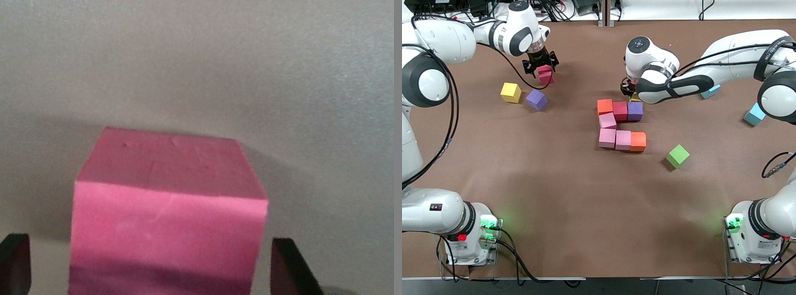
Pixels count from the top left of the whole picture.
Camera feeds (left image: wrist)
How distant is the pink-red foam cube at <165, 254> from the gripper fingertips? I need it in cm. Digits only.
3.8
